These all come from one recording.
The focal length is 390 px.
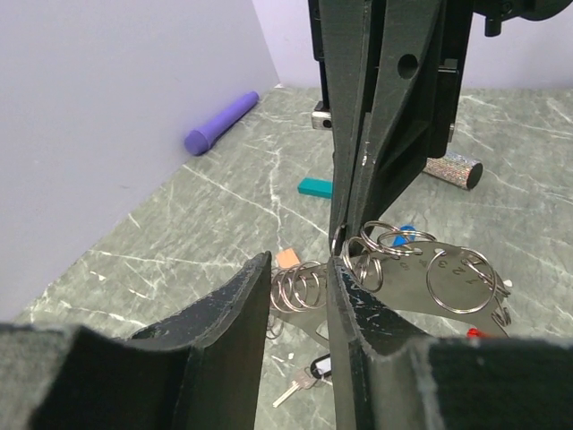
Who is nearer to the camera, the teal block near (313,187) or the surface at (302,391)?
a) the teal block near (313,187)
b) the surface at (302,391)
b
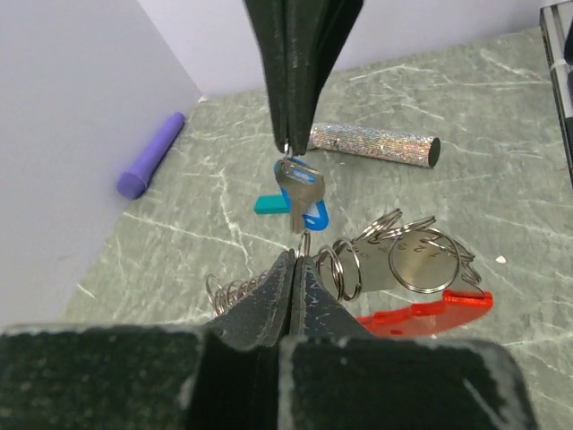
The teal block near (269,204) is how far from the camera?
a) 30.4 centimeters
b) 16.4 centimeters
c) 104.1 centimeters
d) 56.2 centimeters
d
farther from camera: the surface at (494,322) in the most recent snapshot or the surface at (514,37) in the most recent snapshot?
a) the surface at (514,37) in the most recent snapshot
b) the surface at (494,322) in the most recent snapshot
a
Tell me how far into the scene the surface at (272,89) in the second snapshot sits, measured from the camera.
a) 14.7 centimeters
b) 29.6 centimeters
a
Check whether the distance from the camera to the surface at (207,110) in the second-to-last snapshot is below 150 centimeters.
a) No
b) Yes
b
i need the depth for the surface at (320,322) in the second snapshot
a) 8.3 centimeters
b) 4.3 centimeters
a
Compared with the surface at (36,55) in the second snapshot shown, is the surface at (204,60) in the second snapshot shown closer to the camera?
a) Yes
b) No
b
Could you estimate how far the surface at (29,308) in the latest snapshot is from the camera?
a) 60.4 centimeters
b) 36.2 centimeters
a
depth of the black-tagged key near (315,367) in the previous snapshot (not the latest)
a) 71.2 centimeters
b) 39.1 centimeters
b
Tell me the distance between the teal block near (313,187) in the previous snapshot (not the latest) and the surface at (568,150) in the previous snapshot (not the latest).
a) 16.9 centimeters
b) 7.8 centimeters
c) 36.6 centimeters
c
